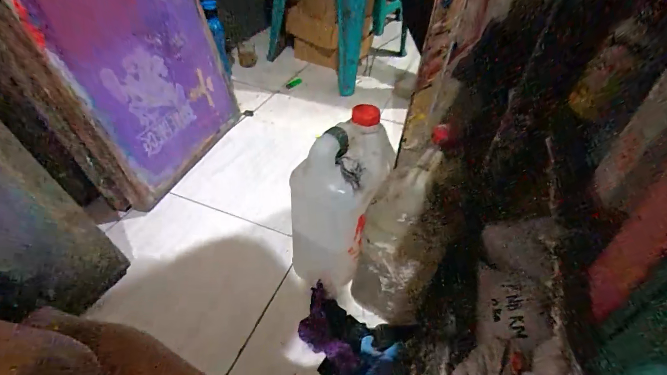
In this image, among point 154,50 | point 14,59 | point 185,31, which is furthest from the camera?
point 185,31

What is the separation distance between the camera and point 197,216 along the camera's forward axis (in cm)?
79.1

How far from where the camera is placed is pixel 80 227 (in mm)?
596

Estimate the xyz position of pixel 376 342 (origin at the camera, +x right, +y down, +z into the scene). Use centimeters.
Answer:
(7.0, 25.3, 55.5)

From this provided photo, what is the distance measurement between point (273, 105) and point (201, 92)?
0.32 meters

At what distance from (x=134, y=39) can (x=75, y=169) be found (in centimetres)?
28.3

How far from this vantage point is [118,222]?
2.443 ft

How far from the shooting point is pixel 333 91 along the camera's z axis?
1.27 metres

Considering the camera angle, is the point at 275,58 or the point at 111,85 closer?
the point at 111,85

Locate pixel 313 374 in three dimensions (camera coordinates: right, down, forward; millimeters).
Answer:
(-32, 299, 544)

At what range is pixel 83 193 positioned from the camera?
2.345 feet

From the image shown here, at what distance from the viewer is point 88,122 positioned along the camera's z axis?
2.080ft

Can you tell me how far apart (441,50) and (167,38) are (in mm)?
612

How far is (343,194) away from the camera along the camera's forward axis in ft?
1.58

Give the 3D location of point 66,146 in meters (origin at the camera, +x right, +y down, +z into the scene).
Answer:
(-0.508, -0.079, 0.651)

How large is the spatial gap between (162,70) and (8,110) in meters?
0.28

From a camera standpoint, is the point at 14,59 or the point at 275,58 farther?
the point at 275,58

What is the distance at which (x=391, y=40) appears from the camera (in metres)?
1.27

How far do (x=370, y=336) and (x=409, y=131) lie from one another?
0.47 metres

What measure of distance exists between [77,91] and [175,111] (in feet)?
0.75

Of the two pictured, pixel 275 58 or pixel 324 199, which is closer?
pixel 324 199

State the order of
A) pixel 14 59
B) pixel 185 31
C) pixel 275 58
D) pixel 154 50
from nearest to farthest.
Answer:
pixel 14 59
pixel 154 50
pixel 185 31
pixel 275 58

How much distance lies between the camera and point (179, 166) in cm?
81.4
